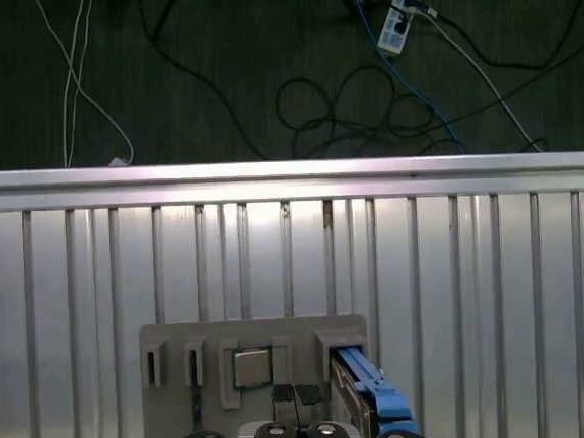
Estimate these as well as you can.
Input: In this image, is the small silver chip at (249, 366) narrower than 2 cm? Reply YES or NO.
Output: NO
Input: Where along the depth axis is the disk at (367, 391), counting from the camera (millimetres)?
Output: around 239 mm
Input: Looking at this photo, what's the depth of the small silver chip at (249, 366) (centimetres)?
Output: around 35.7 cm
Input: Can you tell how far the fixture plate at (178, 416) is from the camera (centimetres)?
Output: around 36.4 cm
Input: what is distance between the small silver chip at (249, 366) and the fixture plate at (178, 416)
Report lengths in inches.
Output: around 3.2 in
